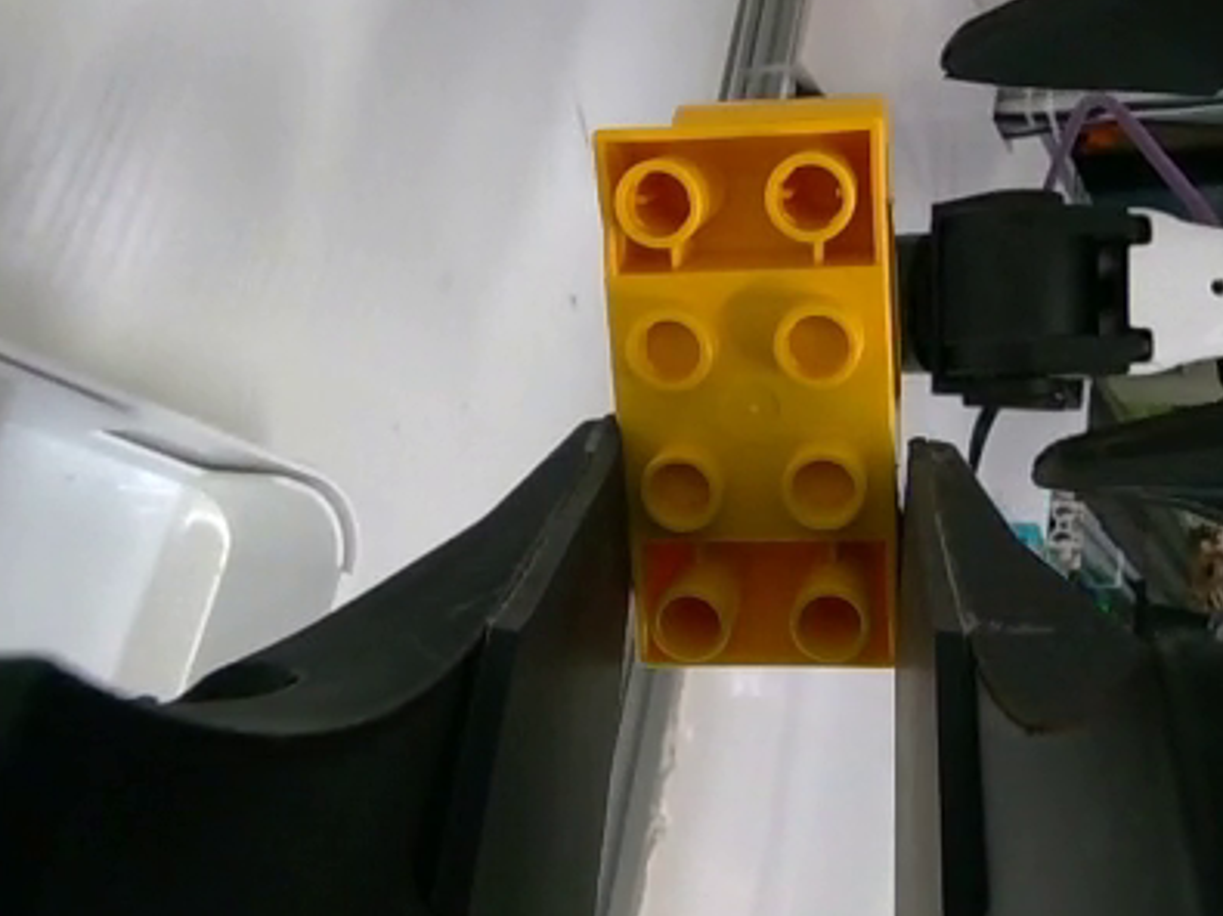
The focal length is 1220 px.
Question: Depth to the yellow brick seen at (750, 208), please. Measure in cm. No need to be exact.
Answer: ~13 centimetres.

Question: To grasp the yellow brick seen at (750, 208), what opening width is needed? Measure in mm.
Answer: ~31 millimetres.

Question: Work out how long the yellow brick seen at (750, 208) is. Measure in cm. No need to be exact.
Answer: ~6 centimetres.

